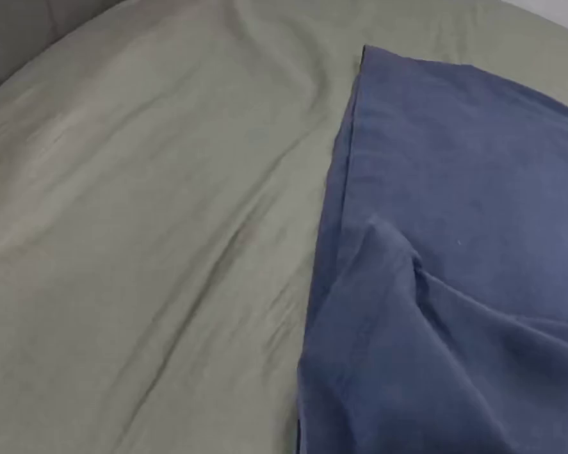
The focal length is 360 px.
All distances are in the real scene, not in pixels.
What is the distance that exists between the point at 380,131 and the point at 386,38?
0.21 m

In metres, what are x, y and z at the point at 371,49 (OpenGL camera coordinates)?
(0.082, 0.181, -0.337)

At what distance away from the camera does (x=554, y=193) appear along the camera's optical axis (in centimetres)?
20.7

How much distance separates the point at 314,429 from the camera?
0.392 feet

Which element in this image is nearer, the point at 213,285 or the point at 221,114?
the point at 213,285

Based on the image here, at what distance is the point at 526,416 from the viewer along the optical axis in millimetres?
118

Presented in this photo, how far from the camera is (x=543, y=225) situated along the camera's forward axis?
187 millimetres

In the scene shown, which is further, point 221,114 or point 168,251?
point 221,114

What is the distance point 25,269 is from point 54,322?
0.158 feet

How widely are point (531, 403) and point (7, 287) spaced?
10.86 inches

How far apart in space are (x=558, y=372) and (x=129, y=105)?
0.34 meters

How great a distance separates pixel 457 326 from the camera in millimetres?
144

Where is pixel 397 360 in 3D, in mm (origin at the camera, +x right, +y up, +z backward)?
(45, -52, -133)

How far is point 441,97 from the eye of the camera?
0.27 meters

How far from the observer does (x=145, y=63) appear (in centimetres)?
34.1

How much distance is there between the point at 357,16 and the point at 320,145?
30.5 centimetres

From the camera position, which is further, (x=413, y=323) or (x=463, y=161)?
(x=463, y=161)

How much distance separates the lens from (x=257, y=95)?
27.7 cm

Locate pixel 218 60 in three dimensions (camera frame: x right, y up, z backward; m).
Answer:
(-0.061, 0.160, -0.327)

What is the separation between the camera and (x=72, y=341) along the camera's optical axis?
146mm

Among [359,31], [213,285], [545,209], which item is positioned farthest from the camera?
[359,31]

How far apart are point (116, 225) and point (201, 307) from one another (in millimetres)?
77

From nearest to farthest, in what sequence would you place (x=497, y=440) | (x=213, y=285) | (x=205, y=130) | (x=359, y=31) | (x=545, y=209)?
(x=497, y=440), (x=213, y=285), (x=545, y=209), (x=205, y=130), (x=359, y=31)
